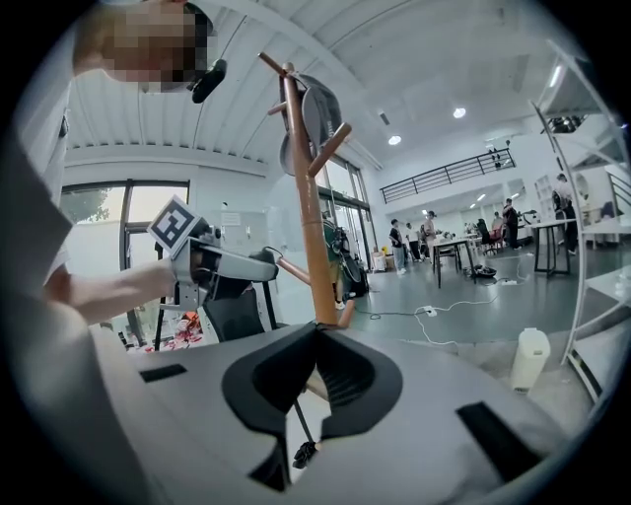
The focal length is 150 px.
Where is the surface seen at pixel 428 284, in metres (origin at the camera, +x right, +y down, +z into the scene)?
(2.095, 0.654, 2.375)

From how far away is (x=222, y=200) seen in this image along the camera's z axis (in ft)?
6.388

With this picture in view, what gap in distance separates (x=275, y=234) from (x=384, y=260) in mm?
3812

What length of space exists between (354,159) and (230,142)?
487.2cm

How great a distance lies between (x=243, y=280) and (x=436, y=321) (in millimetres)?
1877

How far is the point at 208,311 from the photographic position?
1056 mm

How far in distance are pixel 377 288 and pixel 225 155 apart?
3.770m

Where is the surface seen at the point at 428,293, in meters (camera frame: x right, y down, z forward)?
(1.771, 0.694, 1.989)

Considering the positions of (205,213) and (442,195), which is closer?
(205,213)

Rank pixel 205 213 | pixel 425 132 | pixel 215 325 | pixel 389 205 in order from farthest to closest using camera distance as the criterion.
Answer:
pixel 389 205 > pixel 425 132 > pixel 205 213 > pixel 215 325

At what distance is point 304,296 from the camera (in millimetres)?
1989

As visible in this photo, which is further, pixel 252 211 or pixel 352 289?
pixel 352 289

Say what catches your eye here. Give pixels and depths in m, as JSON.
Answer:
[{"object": "wooden coat rack pole", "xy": [308, 228], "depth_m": 0.214}]

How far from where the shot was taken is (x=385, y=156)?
17.559 feet

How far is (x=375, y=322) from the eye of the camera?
1668 millimetres

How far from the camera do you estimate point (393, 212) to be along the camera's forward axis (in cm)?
582.8

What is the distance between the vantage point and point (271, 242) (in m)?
1.975

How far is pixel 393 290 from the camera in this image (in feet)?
8.557
